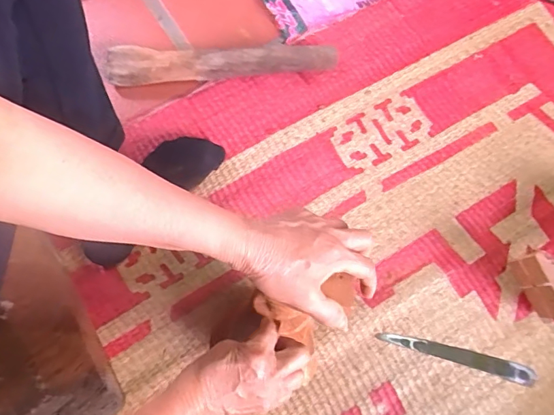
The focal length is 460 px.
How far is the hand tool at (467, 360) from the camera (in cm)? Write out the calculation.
Opposite edges: (380, 333), (535, 382)
True size across the line of sight ~ 20.0 cm
Size in the image = sqrt((535 - 380)**2 + (382 - 333)**2) = 163 px
Depth = focal length * true size / size in the image = 460 * 20.0 / 163 = 56.4 cm
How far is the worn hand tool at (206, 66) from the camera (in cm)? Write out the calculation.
Opposite edges: (103, 66), (336, 62)
True size across the line of sight ~ 34.3 cm
Size in the image = sqrt((336 - 103)**2 + (66 - 62)**2) = 233 px
Depth = focal length * true size / size in the image = 460 * 34.3 / 233 = 67.7 cm
